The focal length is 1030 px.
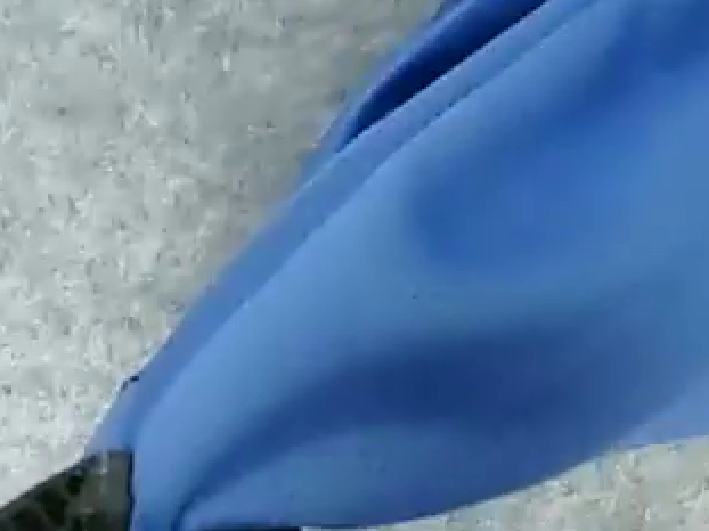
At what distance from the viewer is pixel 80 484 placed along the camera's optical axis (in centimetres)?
11.8

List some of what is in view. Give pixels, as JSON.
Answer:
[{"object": "blue shirt", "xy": [557, 229]}]

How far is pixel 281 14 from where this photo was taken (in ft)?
0.535

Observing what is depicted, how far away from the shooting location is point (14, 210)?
167mm

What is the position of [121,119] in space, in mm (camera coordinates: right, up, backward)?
(-37, 24, -164)

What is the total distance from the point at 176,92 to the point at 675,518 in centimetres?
12.8

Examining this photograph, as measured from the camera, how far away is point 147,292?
178 mm

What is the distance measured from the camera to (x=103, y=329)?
17.9 centimetres

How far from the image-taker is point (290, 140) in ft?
0.562

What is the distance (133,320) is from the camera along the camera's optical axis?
0.180m

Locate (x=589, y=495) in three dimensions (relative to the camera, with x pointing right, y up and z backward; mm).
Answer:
(44, -44, -209)

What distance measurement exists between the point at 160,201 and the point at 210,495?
6.7cm

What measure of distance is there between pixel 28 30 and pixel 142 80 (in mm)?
19

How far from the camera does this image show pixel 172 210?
17.2 centimetres

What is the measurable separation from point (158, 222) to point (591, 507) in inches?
4.00
